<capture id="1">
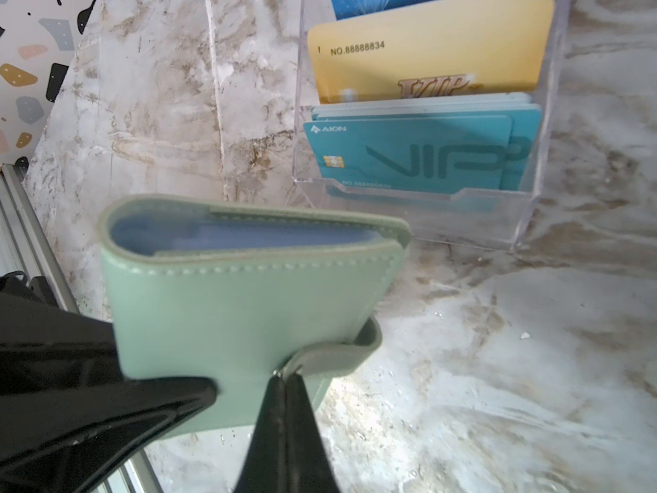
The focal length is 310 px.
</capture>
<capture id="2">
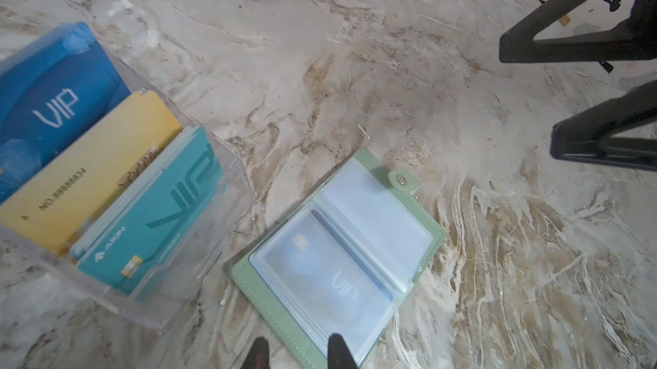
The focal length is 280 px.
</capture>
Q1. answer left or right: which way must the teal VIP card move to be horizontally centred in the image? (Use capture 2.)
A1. Right.

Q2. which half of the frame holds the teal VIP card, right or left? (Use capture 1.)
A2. Right.

